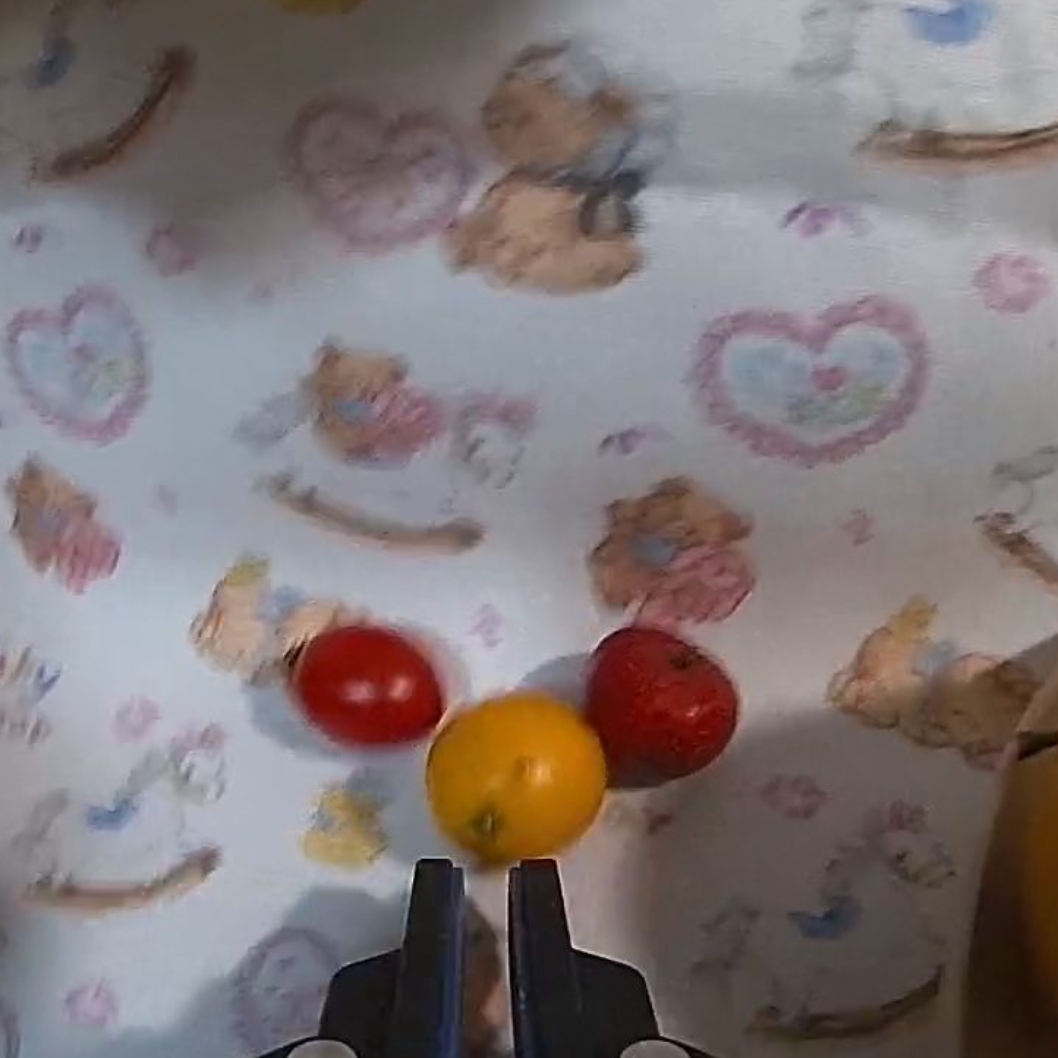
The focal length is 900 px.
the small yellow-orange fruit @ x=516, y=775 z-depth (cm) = 12.9
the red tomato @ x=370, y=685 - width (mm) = 28
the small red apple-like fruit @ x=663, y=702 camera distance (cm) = 14.1
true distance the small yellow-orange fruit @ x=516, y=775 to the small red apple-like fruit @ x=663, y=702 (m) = 0.028
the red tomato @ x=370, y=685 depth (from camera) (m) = 0.158
